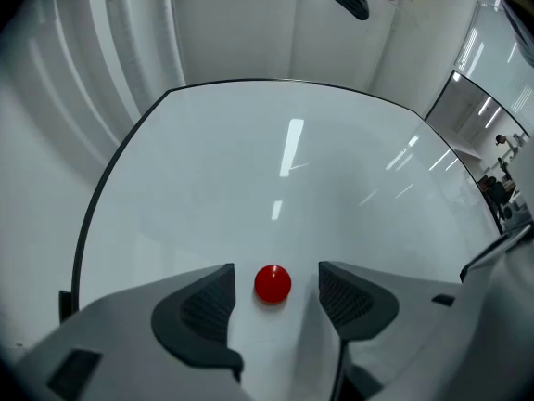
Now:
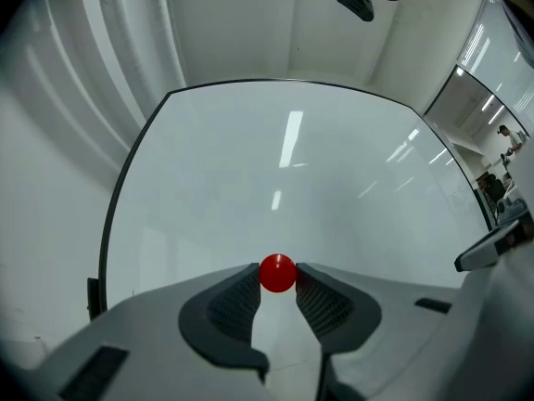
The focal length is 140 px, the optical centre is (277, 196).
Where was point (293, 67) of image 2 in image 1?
[294, 74]
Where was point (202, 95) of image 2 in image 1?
[202, 91]
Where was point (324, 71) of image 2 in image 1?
[324, 79]
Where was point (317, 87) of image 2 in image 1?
[323, 88]
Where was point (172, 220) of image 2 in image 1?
[155, 225]
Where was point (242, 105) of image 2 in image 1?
[245, 100]
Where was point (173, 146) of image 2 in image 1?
[166, 139]
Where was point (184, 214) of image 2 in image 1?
[170, 218]
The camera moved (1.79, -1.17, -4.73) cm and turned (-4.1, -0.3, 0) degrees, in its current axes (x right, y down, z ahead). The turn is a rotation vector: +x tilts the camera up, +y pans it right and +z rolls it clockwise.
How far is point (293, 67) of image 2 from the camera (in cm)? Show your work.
Match in image 1: (294, 74)
Lens distortion: too large to triangulate
Estimated depth ~ 161.7 cm
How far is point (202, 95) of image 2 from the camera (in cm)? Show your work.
Match in image 1: (202, 91)
Lens distortion: too large to triangulate
Estimated depth ~ 35.2 cm
